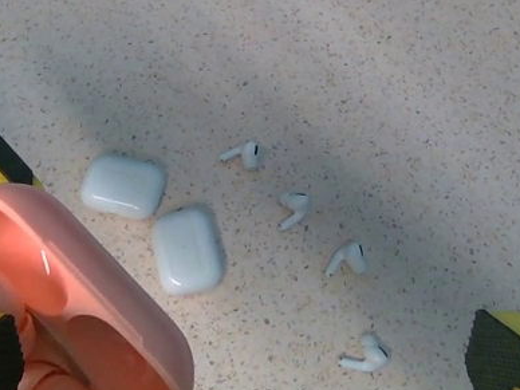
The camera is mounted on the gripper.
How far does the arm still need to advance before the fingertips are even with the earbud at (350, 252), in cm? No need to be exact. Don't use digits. twenty-four centimetres
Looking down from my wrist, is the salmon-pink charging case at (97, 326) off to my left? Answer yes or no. yes
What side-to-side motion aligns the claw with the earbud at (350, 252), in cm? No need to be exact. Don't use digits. eight centimetres to the right
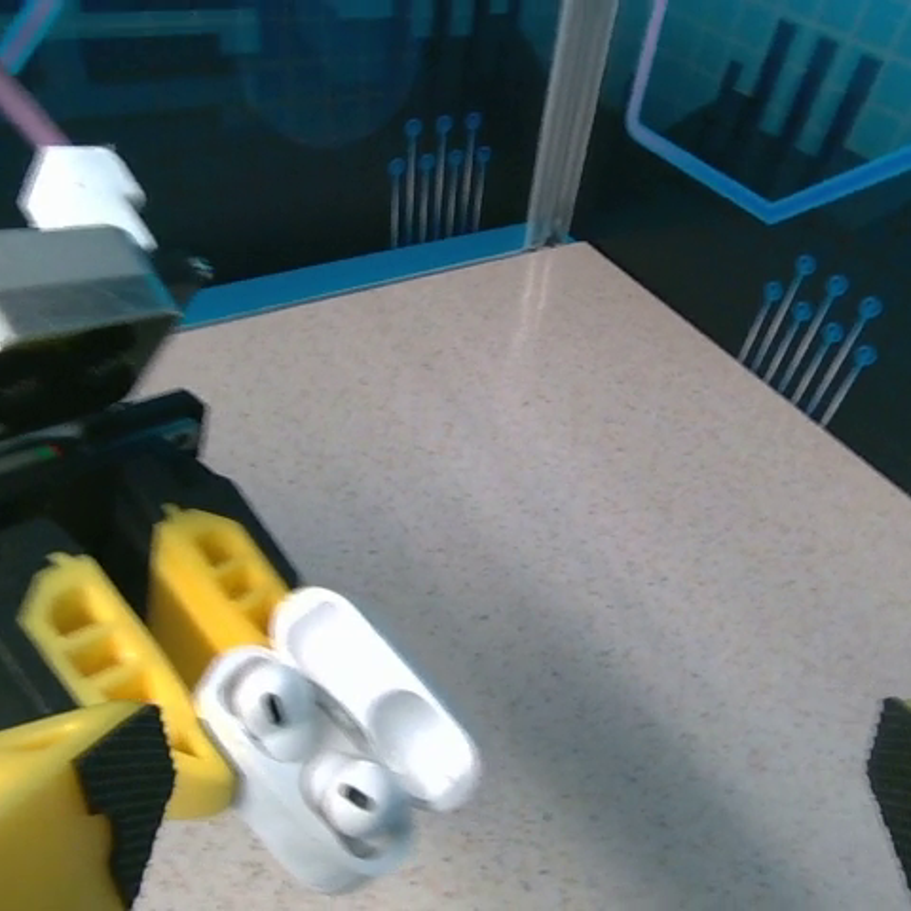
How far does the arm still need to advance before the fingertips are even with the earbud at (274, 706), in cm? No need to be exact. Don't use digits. five centimetres
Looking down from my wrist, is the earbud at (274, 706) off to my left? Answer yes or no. yes
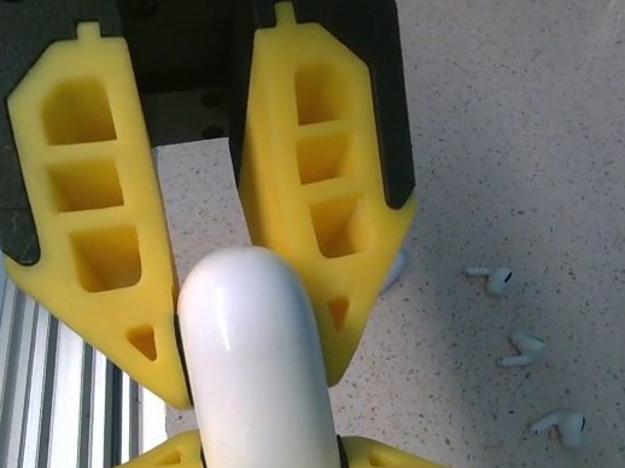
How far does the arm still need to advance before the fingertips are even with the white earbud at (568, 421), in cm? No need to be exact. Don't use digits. sixteen centimetres
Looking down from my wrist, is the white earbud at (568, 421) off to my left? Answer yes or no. no
